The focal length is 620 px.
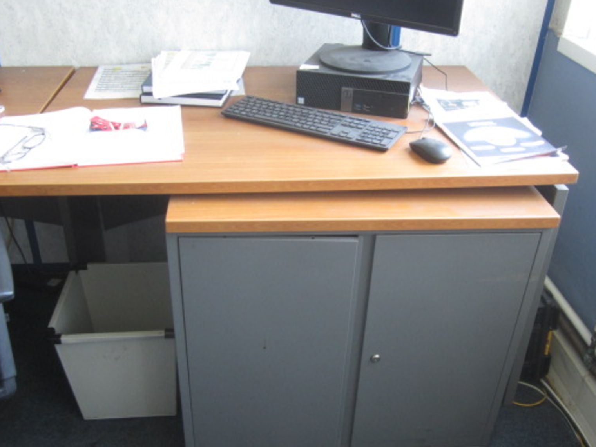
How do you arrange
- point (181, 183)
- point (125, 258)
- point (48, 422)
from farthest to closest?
point (125, 258), point (48, 422), point (181, 183)

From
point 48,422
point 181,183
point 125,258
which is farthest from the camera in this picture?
point 125,258

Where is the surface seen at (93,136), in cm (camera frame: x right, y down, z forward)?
(-44, -19, 136)

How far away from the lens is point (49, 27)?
1760 millimetres

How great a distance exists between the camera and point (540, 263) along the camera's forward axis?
128cm

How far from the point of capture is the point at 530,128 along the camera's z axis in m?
1.41

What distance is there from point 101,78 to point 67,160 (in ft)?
1.73

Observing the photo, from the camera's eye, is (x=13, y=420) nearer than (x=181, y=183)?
No

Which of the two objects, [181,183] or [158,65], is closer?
[181,183]

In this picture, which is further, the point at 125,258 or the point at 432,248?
the point at 125,258

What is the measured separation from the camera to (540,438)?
1626 mm

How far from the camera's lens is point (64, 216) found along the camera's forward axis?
1.76 m

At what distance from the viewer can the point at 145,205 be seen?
1.97 meters

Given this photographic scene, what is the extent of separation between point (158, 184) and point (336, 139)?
1.33 feet

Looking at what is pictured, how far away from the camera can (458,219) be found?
47.1 inches

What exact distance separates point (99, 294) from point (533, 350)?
1.24 m

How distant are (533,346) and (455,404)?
390 millimetres

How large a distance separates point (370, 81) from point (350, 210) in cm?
41

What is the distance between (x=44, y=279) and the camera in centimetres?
213

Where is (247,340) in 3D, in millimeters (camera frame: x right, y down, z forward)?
(-108, 253, 1340)

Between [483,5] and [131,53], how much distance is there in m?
1.03

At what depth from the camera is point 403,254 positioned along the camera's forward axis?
1244 mm

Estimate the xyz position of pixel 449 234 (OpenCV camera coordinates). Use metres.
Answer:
(0.30, 0.02, 1.22)
